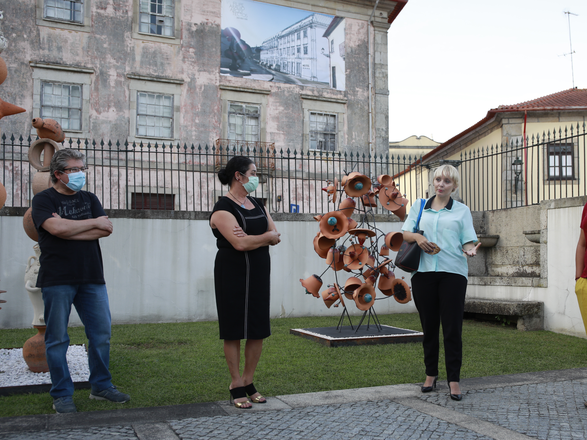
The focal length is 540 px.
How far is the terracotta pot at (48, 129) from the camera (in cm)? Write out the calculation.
Endpoints: (32, 125), (64, 133)
True size ≈ 29.1 cm
Size in the image = √((64 − 32)² + (133 − 125)²) = 33 px
Distance from the camera = focal length × true size ÷ size in the image = 540 × 29.1 ÷ 33 = 476.2 cm
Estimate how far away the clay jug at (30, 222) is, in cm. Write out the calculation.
Endpoints: (28, 207), (36, 242)
True size ≈ 30.2 cm
Size in the image = √((36 − 28)² + (242 − 207)²) = 36 px
Distance from the camera = focal length × true size ÷ size in the image = 540 × 30.2 ÷ 36 = 453.0 cm
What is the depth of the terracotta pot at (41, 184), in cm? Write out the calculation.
Endpoints: (38, 171), (38, 192)
True size ≈ 18.3 cm
Size in the image = 192 − 171 = 21 px
Distance from the camera = focal length × true size ÷ size in the image = 540 × 18.3 ÷ 21 = 470.6 cm
